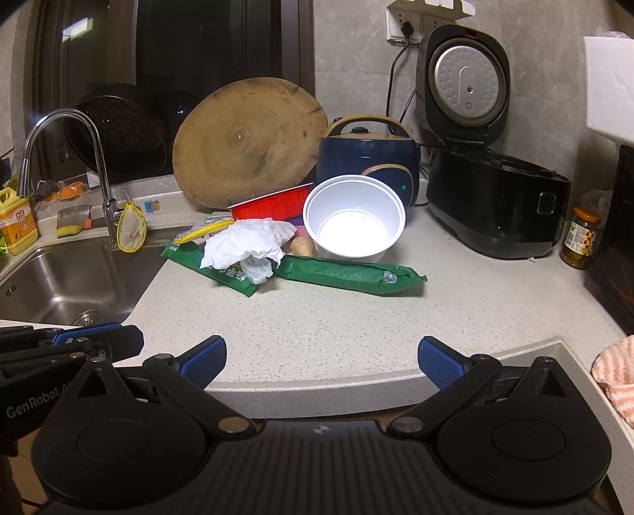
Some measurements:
Between the red tray located at (272, 204) and the round wooden board located at (248, 143), the more distant from the lens is the round wooden board.
From the viewpoint of this photo, the steel sink located at (67, 285) is 0.702 m away.
Measured point to point, the blue cooker located at (373, 155) and the open black rice cooker located at (495, 198) are 0.229 m apart.
From where the picture was taken, the speckled desk located at (317, 317) is about 0.357 m away.
